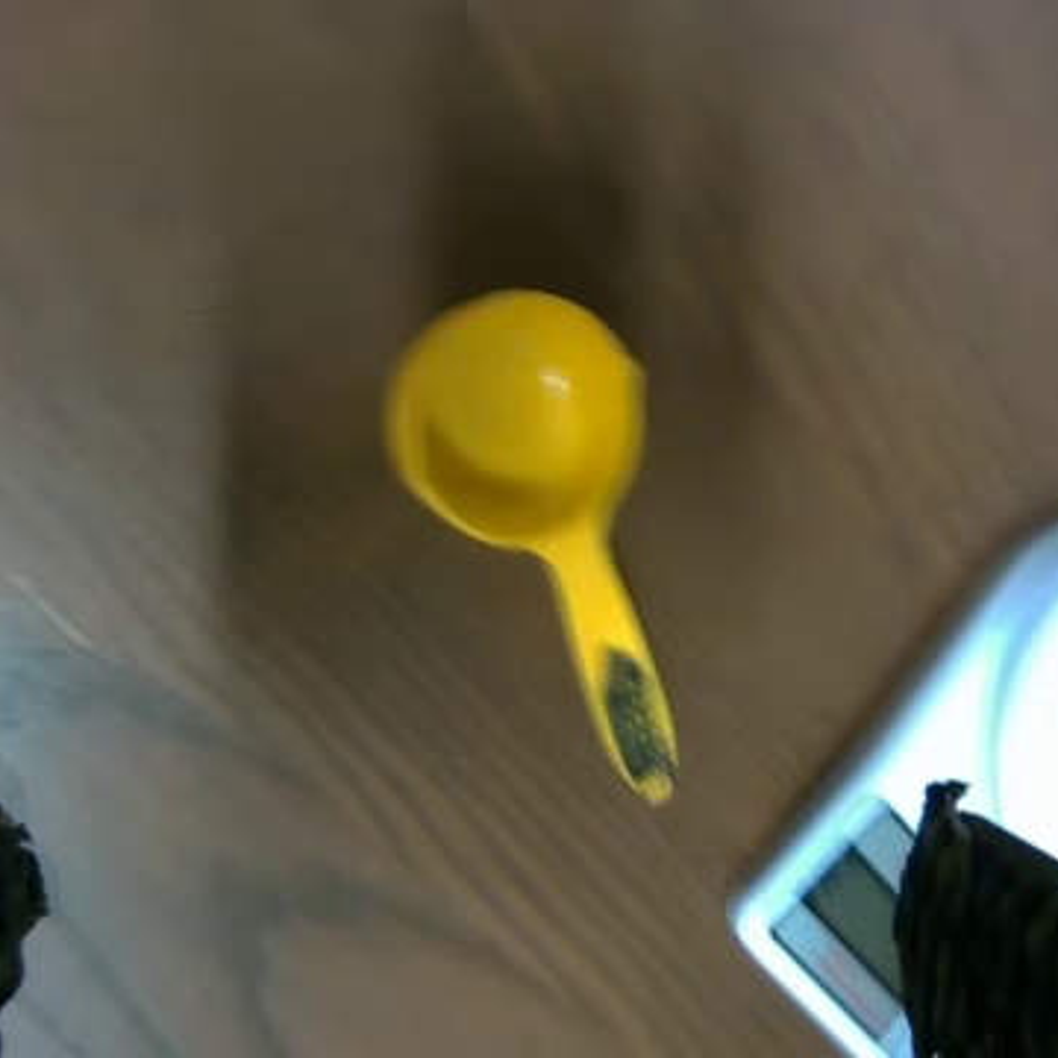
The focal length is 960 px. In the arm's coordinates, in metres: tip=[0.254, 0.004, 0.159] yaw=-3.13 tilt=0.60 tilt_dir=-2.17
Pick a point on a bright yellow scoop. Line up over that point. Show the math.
Bright yellow scoop: at (515, 392)
Where the gripper would land: (237, 671)
Gap right in the image ≈ 0.071 m
Gap up in the image ≈ 0.075 m
Image right, in the arm's axes = (cos(yaw), sin(yaw)) = (cos(-3.13), sin(-3.13)) = (-1.000, -0.012)
Image up, in the arm's axes = (-sin(yaw), cos(yaw)) = (0.012, -1.000)
Move = gap right · image right + gap up · image up = 0.071 · (-1.000, -0.012) + 0.075 · (0.012, -1.000) = (-0.070, -0.076) m
Goal = tip + move = (0.254, 0.004) + (-0.070, -0.076) = (0.184, -0.072) m
Length of the move = √((-0.070)² + (-0.076)²) = 0.103 m
Lined up to begin with (within 0.02 m)? 0.103 ≥ 0.02, so no
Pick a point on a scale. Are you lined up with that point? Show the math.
Scale: at (991, 724)
Where the gripper would land: (237, 671)
Gap right in the image ≈ 0.235 m
Gap up in the image ≈ -0.023 m
Image right, in the arm's axes = (cos(yaw), sin(yaw)) = (cos(-3.13), sin(-3.13)) = (-1.000, -0.012)
Image up, in the arm's axes = (-sin(yaw), cos(yaw)) = (0.012, -1.000)
Move = gap right · image right + gap up · image up = 0.235 · (-1.000, -0.012) + (-0.023) · (0.012, -1.000) = (-0.235, 0.020) m
Goal = tip + move = (0.254, 0.004) + (-0.235, 0.020) = (0.019, 0.024) m
Length of the move = √((-0.235)² + 0.020²) = 0.236 m
Lined up (within 0.02 m)? 0.236 ≥ 0.02, so no
